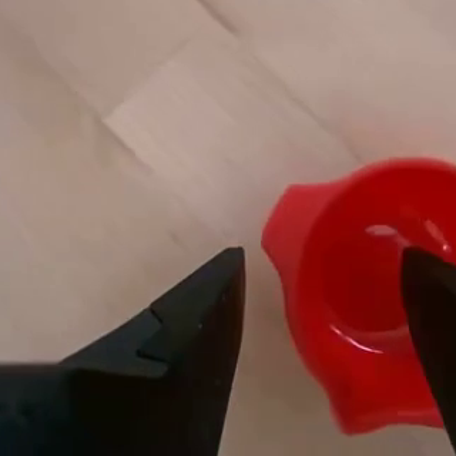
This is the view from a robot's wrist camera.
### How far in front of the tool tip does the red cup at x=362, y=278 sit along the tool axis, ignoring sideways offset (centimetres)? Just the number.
1.8

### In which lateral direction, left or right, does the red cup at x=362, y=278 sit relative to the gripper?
right

